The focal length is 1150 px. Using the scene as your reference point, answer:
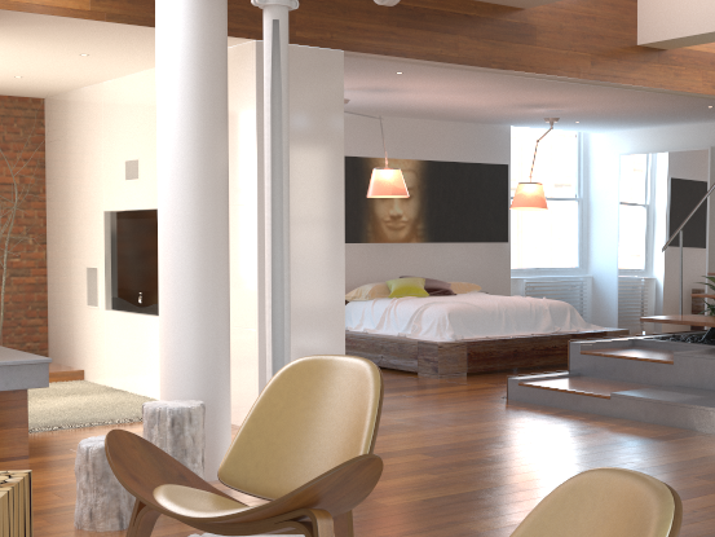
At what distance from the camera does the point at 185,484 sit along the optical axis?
366 cm

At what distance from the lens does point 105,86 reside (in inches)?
340

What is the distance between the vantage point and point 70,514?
4.84m

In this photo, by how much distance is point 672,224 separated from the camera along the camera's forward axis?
12192mm

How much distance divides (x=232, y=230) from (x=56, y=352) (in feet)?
10.7

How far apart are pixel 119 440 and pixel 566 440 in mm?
3302

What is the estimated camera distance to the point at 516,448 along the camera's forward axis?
610 cm

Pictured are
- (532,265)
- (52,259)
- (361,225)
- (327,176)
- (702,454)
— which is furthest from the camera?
(532,265)

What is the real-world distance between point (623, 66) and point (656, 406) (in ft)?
9.34

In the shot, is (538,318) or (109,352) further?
(538,318)

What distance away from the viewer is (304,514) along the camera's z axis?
3240 mm

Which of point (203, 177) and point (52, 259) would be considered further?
point (52, 259)

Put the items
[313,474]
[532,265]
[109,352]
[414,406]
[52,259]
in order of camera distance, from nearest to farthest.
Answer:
[313,474] < [414,406] < [109,352] < [52,259] < [532,265]

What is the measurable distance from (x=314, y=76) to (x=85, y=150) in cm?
273

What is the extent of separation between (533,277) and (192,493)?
382 inches

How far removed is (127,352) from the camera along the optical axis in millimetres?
8416

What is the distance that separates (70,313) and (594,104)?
4.89 meters

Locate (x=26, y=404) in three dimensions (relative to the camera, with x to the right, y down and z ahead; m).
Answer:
(-1.68, 0.70, 6.06)

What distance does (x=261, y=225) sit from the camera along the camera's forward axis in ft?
22.3

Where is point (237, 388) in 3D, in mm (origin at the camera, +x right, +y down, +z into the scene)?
(-717, 725, 7012)

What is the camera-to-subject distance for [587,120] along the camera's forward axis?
11840mm

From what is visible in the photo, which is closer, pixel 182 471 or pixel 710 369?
pixel 182 471

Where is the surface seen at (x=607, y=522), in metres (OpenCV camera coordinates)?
(0.42, 0.43, 1.89)
